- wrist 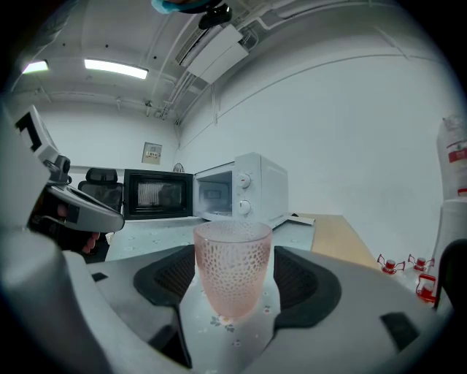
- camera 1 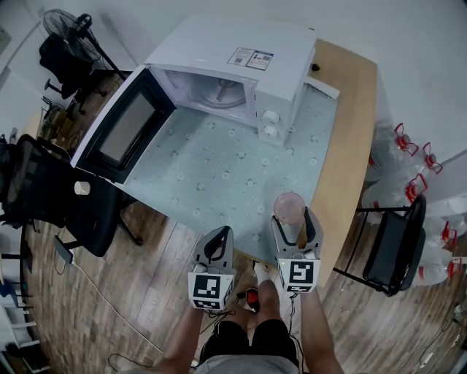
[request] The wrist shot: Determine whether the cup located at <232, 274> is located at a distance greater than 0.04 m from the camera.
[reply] Yep
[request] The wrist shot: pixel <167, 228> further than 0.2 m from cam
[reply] Yep
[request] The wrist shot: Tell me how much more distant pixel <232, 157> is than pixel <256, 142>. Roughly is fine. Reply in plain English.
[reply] By about 0.23 m.
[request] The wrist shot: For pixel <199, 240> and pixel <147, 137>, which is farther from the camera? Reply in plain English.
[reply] Pixel <147, 137> lies farther out.
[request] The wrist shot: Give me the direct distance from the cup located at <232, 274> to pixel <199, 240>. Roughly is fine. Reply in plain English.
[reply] roughly 0.04 m
